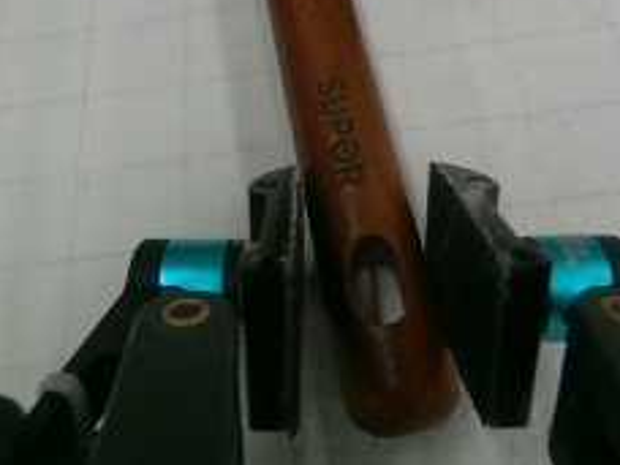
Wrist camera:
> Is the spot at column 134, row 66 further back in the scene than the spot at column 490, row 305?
Yes
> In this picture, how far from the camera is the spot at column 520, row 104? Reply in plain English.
Depth: 12.1 cm.
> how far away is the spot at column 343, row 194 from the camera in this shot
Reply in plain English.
I'd estimate 9.0 cm.
